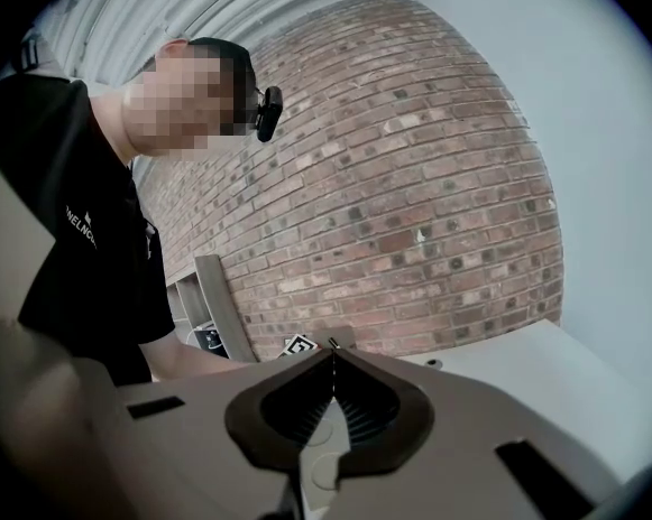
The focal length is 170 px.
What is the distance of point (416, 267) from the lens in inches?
18.79

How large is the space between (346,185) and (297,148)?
0.782 feet

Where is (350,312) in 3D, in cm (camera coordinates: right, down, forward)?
(8.6, 18.2, 57.1)

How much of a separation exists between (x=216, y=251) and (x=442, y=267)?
96.4cm

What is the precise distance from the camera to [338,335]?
1.884 feet

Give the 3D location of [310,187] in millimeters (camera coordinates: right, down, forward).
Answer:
(-54, -248, 560)

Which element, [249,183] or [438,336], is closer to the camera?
[438,336]

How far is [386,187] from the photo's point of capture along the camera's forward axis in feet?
1.561

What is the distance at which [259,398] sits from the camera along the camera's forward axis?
47mm

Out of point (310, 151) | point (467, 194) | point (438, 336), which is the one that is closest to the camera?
point (467, 194)

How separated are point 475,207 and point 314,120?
0.604m

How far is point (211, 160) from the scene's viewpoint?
724 mm

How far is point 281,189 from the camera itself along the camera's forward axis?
60.0 centimetres

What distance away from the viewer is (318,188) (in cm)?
55.0

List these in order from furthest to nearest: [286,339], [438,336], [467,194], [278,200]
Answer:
[286,339] → [278,200] → [438,336] → [467,194]

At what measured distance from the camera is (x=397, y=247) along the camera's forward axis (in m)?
0.490

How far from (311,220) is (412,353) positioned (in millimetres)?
589

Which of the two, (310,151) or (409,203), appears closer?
(409,203)

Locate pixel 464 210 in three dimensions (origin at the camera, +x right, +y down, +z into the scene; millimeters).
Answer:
(402, -151, 405)

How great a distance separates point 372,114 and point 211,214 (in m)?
0.821

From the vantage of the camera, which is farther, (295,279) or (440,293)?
(295,279)

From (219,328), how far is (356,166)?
0.846 meters

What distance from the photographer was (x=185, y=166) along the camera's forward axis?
0.820 metres
